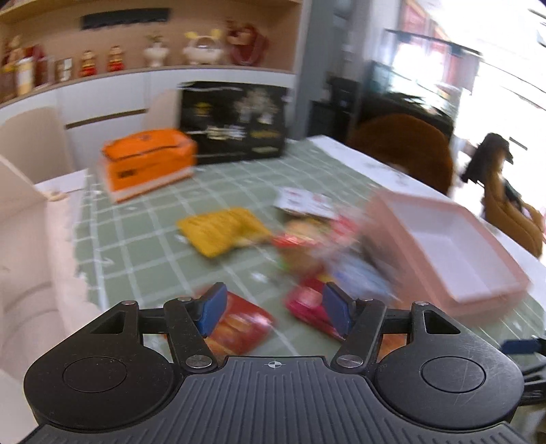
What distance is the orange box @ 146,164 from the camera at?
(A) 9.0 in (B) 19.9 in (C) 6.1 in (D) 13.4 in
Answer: D
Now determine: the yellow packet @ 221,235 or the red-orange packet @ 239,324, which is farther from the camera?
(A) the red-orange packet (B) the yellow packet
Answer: B
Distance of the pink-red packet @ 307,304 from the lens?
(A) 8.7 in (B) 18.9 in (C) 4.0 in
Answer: A
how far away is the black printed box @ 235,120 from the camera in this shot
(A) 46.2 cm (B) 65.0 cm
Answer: A
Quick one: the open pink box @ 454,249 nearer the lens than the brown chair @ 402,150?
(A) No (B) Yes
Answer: B
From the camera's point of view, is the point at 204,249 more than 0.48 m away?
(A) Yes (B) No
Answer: B
